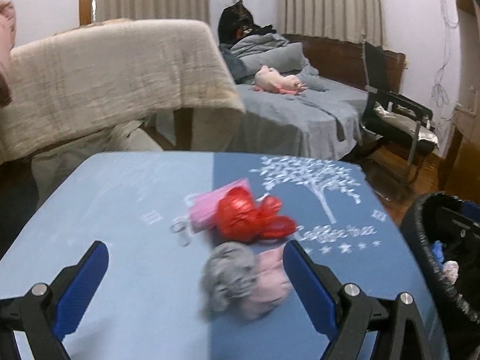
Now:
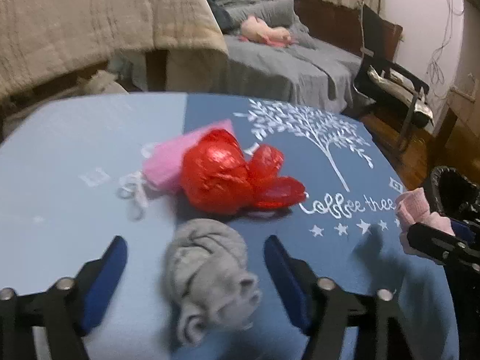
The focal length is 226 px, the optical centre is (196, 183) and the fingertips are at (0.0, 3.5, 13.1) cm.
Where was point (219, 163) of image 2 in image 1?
[239, 208]
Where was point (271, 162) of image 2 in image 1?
[272, 207]
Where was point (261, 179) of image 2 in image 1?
[265, 218]
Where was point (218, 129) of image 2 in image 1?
[238, 187]
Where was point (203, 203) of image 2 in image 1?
[229, 234]
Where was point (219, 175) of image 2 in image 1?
[239, 216]
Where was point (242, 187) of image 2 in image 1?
[253, 223]
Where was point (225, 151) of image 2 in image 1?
[243, 200]
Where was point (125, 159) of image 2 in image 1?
[173, 205]
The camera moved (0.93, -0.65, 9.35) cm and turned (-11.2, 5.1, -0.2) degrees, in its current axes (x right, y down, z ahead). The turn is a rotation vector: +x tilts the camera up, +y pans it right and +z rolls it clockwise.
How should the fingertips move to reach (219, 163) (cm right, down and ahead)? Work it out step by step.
In image 1: (239, 208)
Lens distortion: small
Corrected for the turn = (239, 208) rotated by (11.2, -5.1, 0.2) degrees = (218, 164)
Disparity in x = 218 − 219 = -1 px, too small to triangulate
Depth ≈ 14.5 cm
Right of the camera = (x − centre x) × depth ÷ focal length = (219 − 196) × 14.5 ÷ 226 = 1.5 cm
Down from the camera = (y − centre y) × depth ÷ focal length = (163 − 183) × 14.5 ÷ 226 = -1.3 cm
From the fingertips = (right, down, depth) − fingertips = (1.5, -1.3, 14.5) − (0.0, 3.5, 13.1) = (1.5, -4.8, 1.4) cm
Between the fingers? no
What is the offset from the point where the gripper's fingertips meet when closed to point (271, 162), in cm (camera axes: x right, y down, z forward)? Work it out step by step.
In image 1: (272, 207)
Lens distortion: too large to triangulate
Depth ≈ 15.5 cm
Right of the camera ≈ 5.3 cm
Down from the camera ≈ -1.6 cm
From the fingertips = (right, down, depth) − fingertips = (5.3, -1.6, 15.5) − (0.0, 3.5, 13.1) = (5.3, -5.1, 2.4) cm
Between the fingers? no
